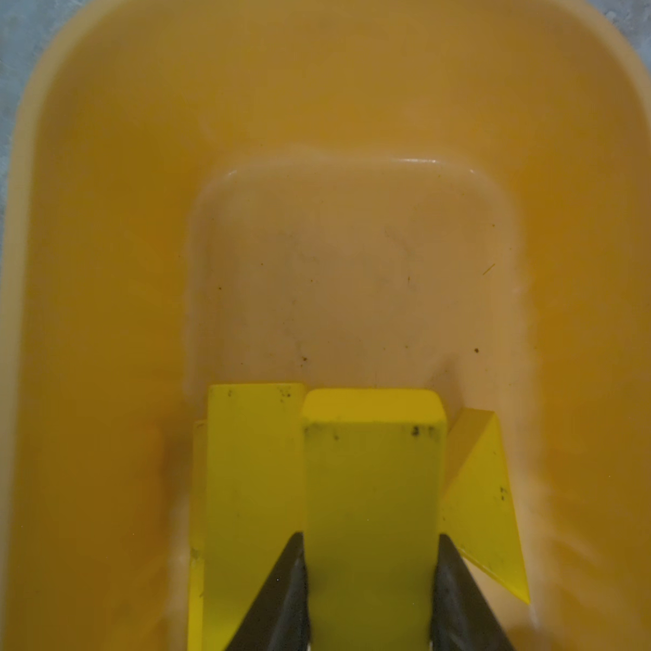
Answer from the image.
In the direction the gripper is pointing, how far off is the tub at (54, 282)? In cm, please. approximately 2.2cm
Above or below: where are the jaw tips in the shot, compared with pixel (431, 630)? above
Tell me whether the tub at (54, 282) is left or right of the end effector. left
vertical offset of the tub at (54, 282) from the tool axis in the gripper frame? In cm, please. up: 6.0cm
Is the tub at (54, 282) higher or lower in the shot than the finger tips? higher
